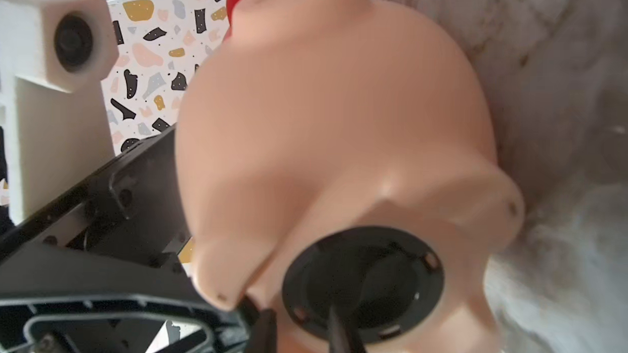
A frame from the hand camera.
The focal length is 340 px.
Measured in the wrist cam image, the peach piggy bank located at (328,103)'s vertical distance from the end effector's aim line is 5.8 centimetres up.
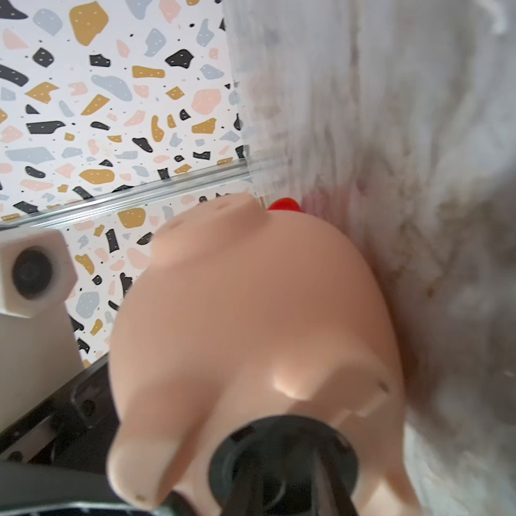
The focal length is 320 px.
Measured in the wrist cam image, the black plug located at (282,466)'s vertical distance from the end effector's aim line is 0.5 centimetres up.
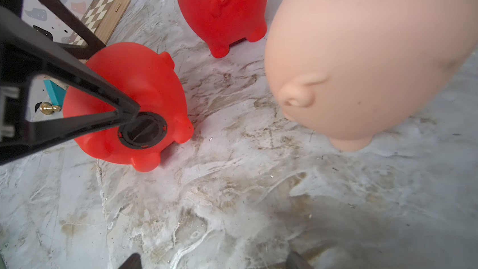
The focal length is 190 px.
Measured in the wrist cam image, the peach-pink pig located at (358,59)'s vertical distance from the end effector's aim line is 8.5 centimetres up.
